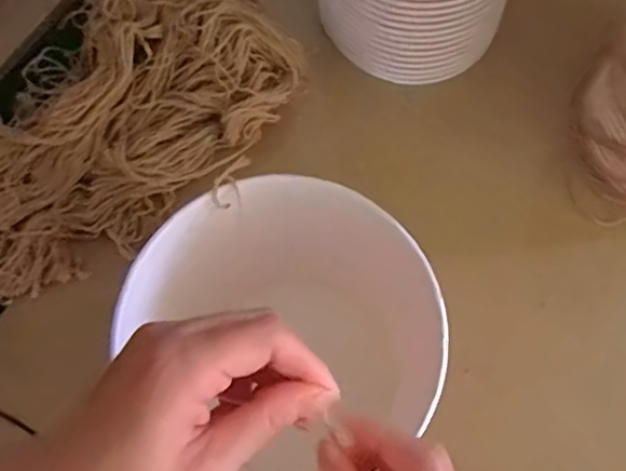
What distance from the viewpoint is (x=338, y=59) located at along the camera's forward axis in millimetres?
526

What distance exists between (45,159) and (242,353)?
11.67 inches

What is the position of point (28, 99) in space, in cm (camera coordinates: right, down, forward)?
(-23.1, -11.1, 51.6)

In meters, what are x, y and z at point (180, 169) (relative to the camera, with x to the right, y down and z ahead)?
(-0.098, -0.050, 0.468)

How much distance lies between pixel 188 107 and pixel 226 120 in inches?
1.20

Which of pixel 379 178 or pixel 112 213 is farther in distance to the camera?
pixel 379 178

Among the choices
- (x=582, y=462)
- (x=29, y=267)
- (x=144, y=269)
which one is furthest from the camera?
(x=582, y=462)

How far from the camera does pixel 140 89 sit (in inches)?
18.62

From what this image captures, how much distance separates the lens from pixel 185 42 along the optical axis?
46.7cm

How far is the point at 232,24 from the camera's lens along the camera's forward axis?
46.4 centimetres

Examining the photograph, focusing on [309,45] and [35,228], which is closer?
[35,228]

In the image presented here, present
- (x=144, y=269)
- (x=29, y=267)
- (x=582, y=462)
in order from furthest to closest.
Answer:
(x=582, y=462), (x=29, y=267), (x=144, y=269)

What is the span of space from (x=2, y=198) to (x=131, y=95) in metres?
0.115

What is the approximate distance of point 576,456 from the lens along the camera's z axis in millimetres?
512

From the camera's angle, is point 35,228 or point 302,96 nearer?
point 35,228

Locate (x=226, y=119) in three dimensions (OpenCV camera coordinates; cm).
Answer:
(-6.4, -8.6, 45.9)

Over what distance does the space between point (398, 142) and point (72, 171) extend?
0.266m

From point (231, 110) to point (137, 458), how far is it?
28.6 centimetres

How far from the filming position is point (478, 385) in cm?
55.4

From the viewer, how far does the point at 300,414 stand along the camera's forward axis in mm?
246

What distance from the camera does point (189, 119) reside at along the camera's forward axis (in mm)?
464

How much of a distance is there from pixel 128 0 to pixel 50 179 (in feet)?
0.507

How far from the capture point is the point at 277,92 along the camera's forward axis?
1.572ft
